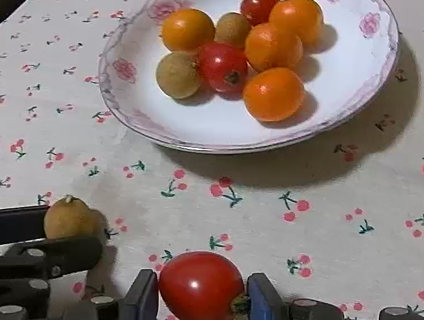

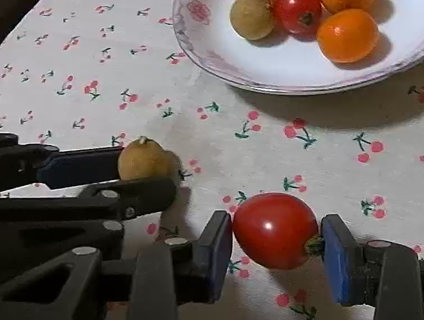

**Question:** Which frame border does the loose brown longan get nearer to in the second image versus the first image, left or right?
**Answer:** right

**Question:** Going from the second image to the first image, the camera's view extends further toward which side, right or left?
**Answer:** right

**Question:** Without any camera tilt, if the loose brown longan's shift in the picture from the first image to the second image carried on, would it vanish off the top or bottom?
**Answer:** top

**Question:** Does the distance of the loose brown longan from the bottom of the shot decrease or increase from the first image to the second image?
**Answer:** increase

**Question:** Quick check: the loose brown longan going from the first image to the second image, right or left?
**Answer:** right

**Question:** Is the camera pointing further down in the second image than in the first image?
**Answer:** yes

